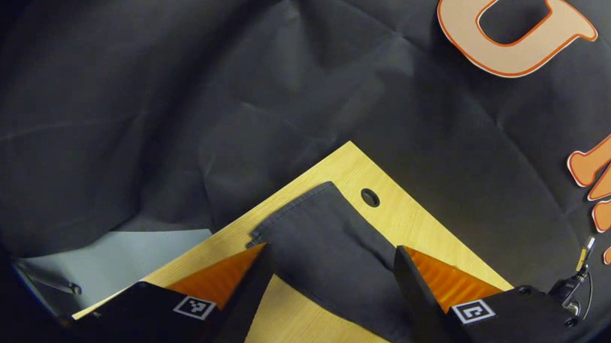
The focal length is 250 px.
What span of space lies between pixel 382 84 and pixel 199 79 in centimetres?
44.3

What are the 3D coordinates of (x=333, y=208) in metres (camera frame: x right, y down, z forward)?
(0.052, 0.081, 0.458)

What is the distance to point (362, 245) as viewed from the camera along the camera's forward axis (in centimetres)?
42.3

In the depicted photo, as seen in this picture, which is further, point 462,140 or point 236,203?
point 236,203

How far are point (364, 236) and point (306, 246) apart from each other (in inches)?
5.03

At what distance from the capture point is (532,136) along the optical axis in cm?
33.5

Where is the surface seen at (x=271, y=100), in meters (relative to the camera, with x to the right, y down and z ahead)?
(-0.098, -0.220, 0.638)

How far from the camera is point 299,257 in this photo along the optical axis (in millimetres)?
357

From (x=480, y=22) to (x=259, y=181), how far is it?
785mm

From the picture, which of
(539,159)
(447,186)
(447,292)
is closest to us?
(447,292)

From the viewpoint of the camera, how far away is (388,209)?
1.814ft

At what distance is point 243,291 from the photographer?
10.1cm

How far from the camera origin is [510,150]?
15.27 inches

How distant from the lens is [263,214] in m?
0.402

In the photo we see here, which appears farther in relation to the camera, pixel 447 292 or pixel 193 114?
pixel 193 114

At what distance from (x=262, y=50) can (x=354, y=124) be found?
331 mm

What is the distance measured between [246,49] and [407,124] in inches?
17.64

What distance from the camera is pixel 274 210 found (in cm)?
41.2

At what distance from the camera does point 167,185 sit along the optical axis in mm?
717

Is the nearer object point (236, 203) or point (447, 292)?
point (447, 292)

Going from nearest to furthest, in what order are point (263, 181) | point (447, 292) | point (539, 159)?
point (447, 292)
point (539, 159)
point (263, 181)

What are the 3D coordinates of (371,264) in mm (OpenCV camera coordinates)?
(114, 196, 399)

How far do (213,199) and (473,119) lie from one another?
855mm
